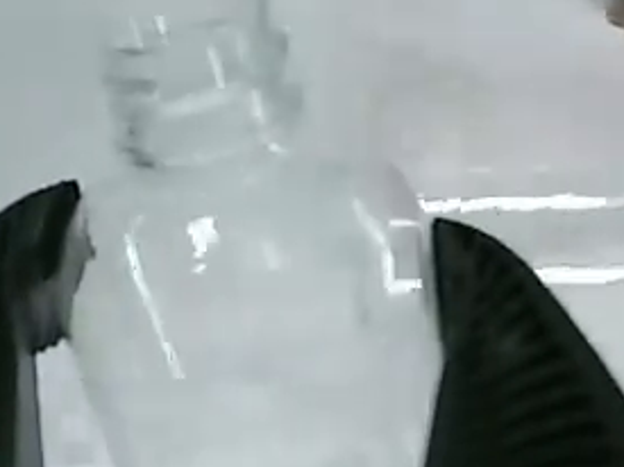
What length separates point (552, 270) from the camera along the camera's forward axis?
0.880 feet

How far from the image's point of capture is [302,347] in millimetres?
255

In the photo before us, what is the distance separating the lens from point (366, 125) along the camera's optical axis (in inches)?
9.68

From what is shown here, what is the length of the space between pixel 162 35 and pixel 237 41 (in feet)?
0.06

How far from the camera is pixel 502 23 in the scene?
9.58 inches

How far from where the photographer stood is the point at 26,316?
0.11 m

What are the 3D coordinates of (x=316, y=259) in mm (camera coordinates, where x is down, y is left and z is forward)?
(6, -1, 250)

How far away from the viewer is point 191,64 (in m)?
0.23

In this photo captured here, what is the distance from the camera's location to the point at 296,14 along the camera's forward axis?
23.4cm

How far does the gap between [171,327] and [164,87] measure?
0.192ft

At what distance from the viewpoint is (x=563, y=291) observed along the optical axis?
270 mm

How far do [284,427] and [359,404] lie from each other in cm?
1.9

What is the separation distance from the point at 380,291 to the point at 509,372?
14.8 centimetres

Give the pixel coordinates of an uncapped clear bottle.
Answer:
(243,363)

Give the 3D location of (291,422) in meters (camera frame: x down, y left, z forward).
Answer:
(0.047, 0.005, 0.261)

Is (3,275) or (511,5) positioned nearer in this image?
(3,275)

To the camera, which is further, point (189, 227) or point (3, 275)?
point (189, 227)
